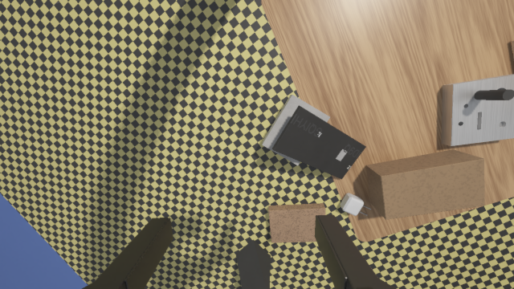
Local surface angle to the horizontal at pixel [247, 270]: 62 deg
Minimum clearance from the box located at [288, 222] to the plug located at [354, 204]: 2.8 cm
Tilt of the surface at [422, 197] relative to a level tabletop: 0 deg
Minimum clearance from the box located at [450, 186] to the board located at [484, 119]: 1.2 cm
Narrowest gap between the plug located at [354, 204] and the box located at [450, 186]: 0.6 cm
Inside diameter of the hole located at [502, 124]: 0.9 cm
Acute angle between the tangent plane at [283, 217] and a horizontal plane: 0 deg
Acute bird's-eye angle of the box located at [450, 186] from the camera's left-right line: 13 deg
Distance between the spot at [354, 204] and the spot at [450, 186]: 13.0 cm
